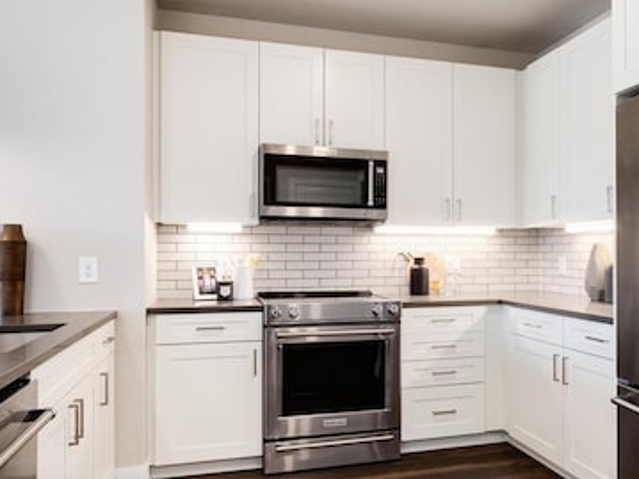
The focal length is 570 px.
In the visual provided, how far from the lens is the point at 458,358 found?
3396 mm

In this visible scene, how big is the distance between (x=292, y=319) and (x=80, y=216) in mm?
1175

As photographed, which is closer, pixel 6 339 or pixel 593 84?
pixel 6 339

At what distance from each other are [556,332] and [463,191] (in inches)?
50.2

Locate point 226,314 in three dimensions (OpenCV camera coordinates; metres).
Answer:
(-0.49, 0.41, 3.17)

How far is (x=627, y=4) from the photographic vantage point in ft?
6.98

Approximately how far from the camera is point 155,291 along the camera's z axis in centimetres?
355

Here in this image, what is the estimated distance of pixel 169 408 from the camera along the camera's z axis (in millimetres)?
3103

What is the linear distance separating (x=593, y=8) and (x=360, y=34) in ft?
5.03

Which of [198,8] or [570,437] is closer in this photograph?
[570,437]

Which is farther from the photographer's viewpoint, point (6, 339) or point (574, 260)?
point (574, 260)

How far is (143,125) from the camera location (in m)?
3.02

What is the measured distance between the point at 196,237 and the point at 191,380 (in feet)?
3.20

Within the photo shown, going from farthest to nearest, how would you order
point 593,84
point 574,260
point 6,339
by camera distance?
1. point 574,260
2. point 593,84
3. point 6,339

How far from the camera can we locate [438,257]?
401cm

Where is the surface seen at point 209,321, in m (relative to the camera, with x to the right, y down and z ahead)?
(-0.58, 0.45, 3.15)

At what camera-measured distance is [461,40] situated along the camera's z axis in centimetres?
404

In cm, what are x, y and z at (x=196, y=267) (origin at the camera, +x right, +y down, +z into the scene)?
(-76, 19, 369)

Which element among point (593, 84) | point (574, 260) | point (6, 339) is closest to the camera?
point (6, 339)

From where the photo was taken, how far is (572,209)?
10.3 ft

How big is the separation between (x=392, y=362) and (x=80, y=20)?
240cm

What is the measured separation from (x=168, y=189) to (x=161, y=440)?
1.39 m

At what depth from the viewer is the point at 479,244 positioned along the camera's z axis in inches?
161
